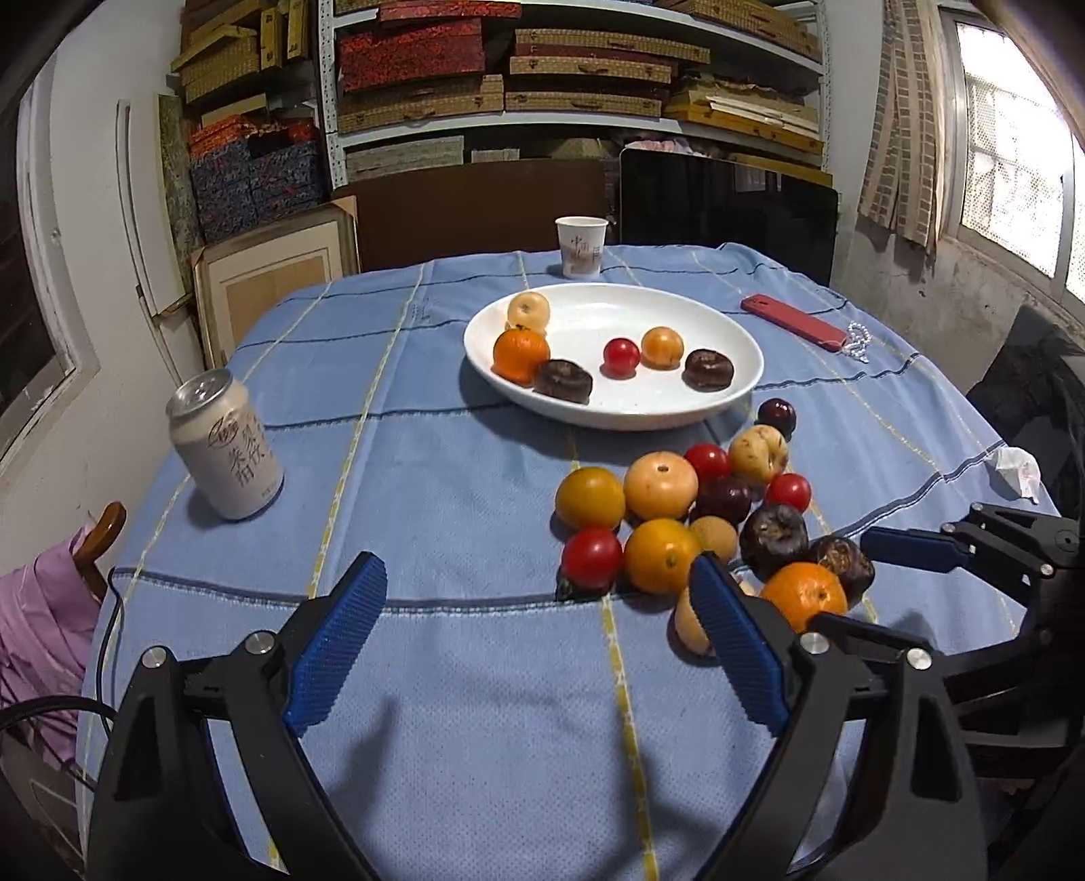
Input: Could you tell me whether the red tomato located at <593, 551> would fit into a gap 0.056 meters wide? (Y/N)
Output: Y
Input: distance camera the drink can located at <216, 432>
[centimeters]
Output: The drink can located at <216, 432> sits about 19.3 centimeters away.
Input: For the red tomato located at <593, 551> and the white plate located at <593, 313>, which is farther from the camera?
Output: The farther one is the white plate.
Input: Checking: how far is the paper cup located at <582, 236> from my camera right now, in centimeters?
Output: I'd estimate 50.1 centimeters.
